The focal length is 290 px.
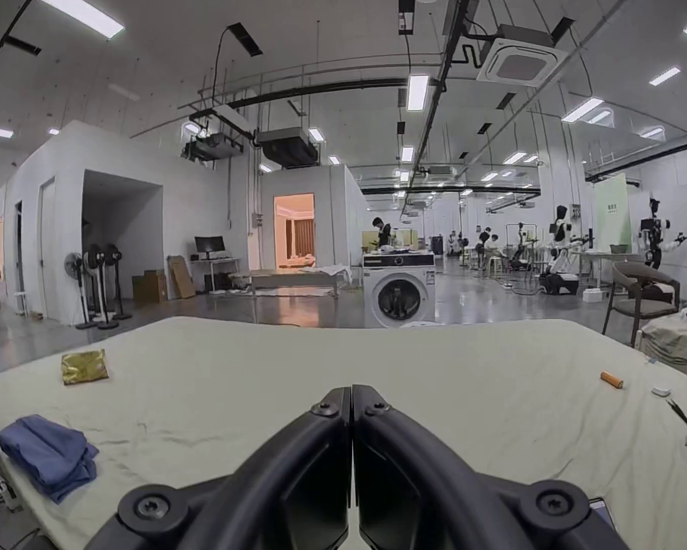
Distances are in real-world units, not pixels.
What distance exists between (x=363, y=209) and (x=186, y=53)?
653.4cm

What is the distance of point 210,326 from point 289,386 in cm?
73.5

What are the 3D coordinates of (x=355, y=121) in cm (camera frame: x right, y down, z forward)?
(36.1, -504.3, 848.4)

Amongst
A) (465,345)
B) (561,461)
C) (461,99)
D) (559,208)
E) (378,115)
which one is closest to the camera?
(561,461)

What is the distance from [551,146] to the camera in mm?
5489

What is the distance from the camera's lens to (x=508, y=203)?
764.2 cm

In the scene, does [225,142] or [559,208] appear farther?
[225,142]

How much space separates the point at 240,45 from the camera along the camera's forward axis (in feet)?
14.982

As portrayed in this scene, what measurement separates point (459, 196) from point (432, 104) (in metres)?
3.745

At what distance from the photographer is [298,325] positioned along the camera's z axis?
347.9cm

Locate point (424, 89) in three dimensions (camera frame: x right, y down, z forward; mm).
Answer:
(1289, -2985, 3835)

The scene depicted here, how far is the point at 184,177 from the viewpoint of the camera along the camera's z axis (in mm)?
5628

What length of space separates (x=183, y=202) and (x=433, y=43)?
21.564 feet

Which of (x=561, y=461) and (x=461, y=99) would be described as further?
(x=461, y=99)

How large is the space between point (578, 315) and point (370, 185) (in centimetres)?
716.0

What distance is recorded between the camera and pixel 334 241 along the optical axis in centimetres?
738.2

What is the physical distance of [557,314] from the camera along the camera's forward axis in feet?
9.676

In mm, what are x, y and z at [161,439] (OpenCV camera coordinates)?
(-361, 325, 430)

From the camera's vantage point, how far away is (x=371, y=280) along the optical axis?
231.8cm

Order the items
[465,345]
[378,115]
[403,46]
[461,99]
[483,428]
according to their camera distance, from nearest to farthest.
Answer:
[483,428]
[465,345]
[403,46]
[461,99]
[378,115]

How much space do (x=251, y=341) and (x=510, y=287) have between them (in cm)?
564.1

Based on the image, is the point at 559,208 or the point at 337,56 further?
the point at 337,56

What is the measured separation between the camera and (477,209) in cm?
778.6
